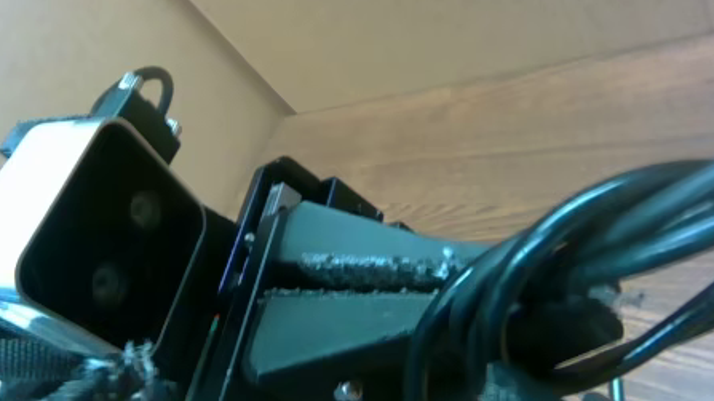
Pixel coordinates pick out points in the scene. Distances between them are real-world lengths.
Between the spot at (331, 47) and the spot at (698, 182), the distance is 962 mm.
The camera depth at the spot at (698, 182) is 82 mm.
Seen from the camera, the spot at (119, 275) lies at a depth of 107 mm.
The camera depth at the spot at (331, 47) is 993 mm.
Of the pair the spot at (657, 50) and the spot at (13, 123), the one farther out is the spot at (13, 123).
